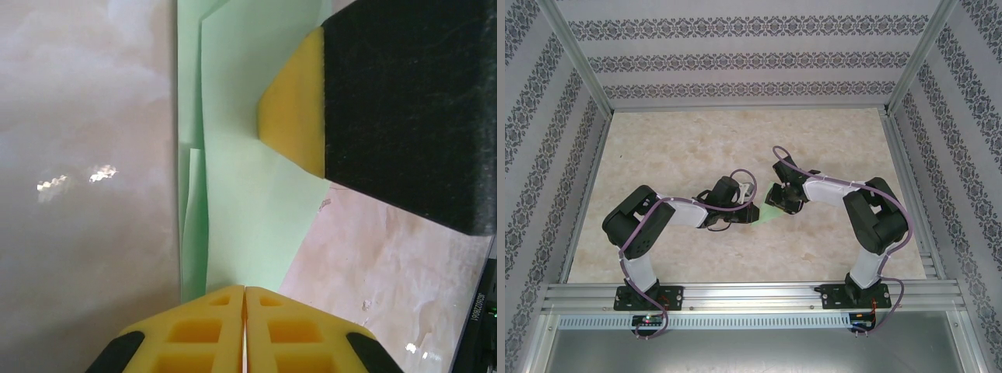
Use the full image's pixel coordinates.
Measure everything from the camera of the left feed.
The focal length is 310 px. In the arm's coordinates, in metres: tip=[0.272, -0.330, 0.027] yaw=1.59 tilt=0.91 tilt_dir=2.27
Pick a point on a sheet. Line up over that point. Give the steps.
Sheet: pixel (248, 155)
Where the gripper would land: (219, 292)
Error right in the picture ≈ 0.013 m
Error up in the picture ≈ 0.048 m
Picture right, in the arm's axes = (cos(yaw), sin(yaw)) = (cos(1.59), sin(1.59)) = (-0.019, 1.000)
Picture up, in the arm's axes = (-sin(yaw), cos(yaw)) = (-1.000, -0.019)
Move = error right × picture right + error up × picture up = 0.013 × (-0.019, 1.000) + 0.048 × (-1.000, -0.019) = (-0.048, 0.012) m
Goal = tip + move = (0.272, -0.330) + (-0.048, 0.012) = (0.224, -0.318) m
Distance to move = √((-0.048)² + 0.012²) = 0.049 m
Lined up before moving (within 0.02 m)? 0.049 ≥ 0.02, so no
